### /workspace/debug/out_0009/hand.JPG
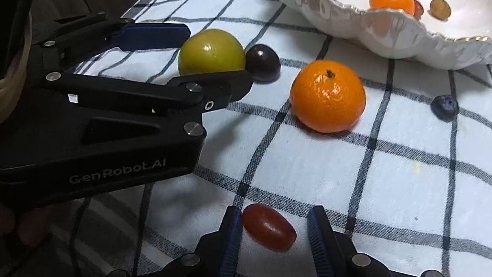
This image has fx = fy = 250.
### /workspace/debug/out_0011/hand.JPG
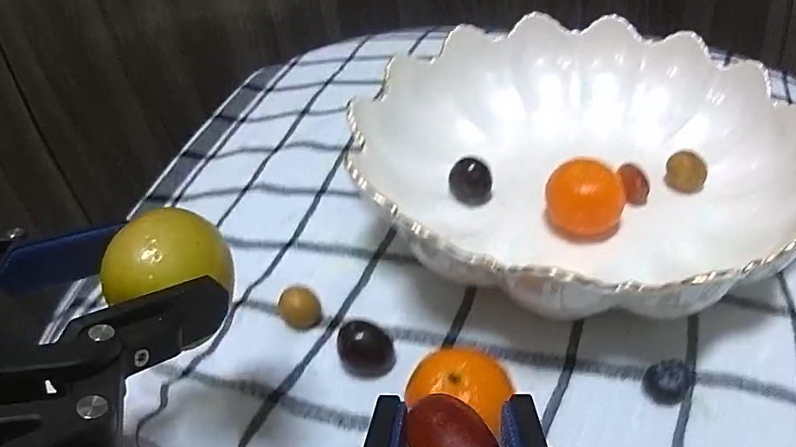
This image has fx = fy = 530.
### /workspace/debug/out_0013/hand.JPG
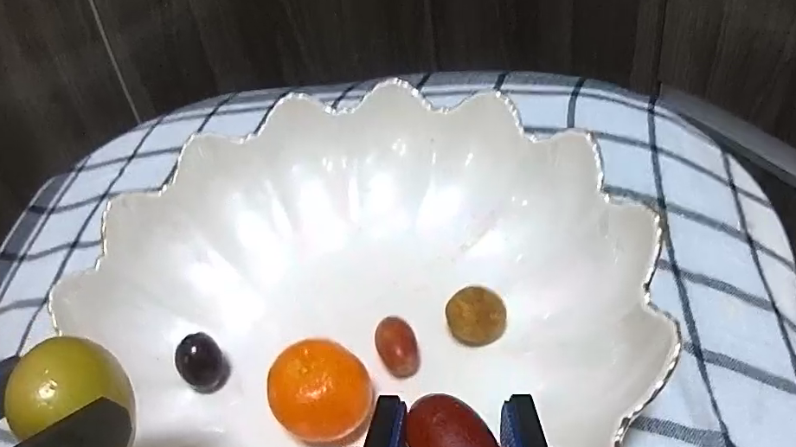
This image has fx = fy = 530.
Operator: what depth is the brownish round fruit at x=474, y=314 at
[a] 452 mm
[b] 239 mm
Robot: [b]
